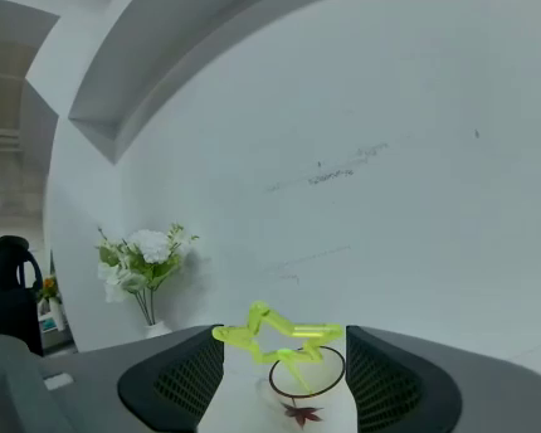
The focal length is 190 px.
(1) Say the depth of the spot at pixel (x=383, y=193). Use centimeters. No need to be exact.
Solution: 18
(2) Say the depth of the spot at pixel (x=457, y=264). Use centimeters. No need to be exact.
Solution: 14
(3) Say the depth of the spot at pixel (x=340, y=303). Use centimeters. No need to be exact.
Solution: 20
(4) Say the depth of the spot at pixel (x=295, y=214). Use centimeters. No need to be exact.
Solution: 23
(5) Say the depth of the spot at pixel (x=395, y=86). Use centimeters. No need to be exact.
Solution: 17
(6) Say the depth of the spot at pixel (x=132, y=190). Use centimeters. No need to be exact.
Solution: 44
